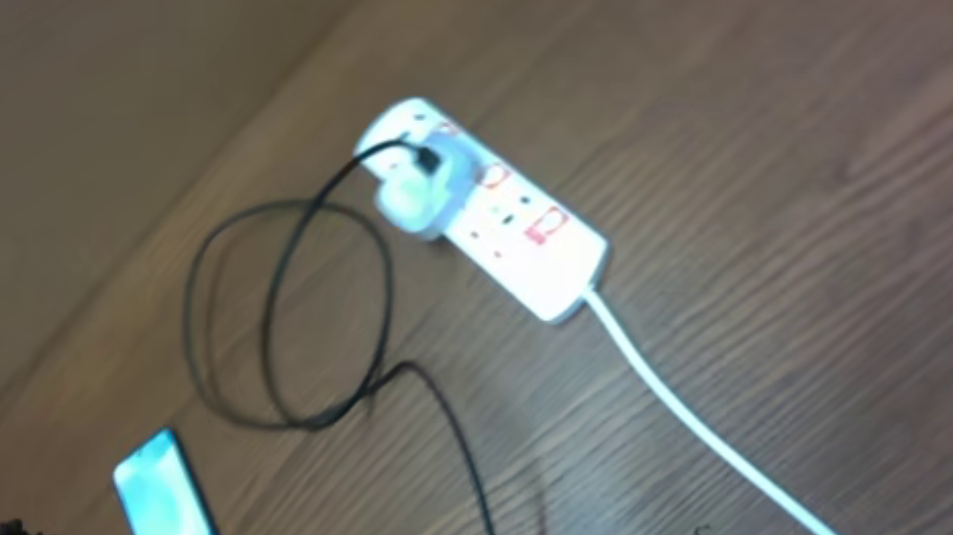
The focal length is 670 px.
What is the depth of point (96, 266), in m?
0.619
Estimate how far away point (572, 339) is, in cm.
44.4
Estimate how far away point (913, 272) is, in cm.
37.1
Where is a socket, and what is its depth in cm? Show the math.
Pixel: (515, 229)
Edge pixels: (451, 242), (514, 169)
Span in the image = √((514 - 451)² + (242 - 169)²) = 96 px
True span ≈ 6.5 cm
Distance from the camera = focal length × true span / span in the image = 670 × 6.5 / 96 = 45.4 cm
